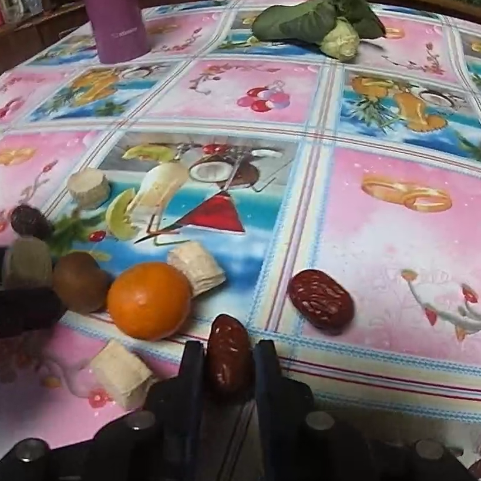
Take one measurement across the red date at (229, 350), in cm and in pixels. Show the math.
True size ≈ 3.0 cm
Edges: (229, 316), (229, 402)
Size in pixels = 402 - 316 = 86 px
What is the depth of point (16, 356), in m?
0.139
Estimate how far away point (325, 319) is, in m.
0.125
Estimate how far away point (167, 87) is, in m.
0.293
